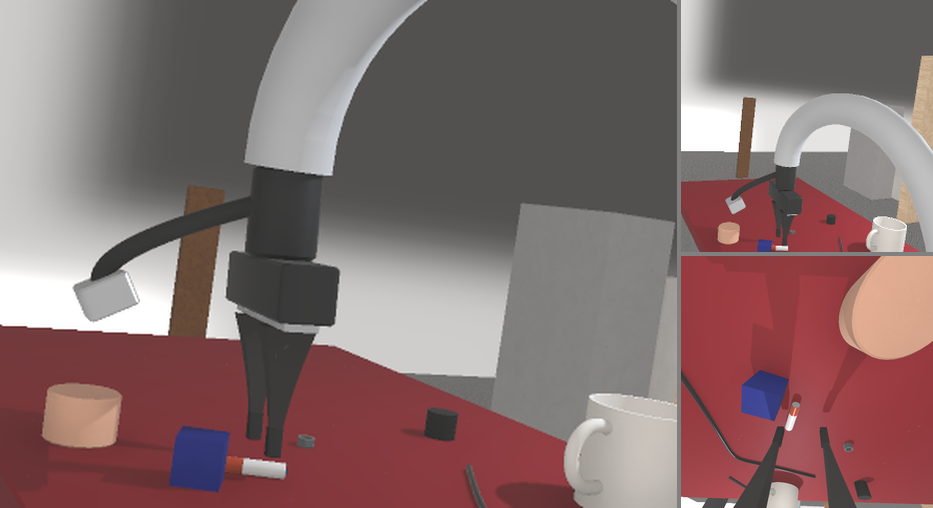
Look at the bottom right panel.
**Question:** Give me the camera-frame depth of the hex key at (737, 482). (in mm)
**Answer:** 261 mm.

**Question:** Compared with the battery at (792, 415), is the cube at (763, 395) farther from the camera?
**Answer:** No.

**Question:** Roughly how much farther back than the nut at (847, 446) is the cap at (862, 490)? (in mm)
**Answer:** 54 mm.

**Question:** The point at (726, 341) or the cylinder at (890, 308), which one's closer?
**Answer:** The cylinder at (890, 308).

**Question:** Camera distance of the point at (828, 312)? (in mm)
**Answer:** 81 mm.

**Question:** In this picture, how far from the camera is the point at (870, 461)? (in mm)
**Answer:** 185 mm.

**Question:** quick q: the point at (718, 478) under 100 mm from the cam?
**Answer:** No.

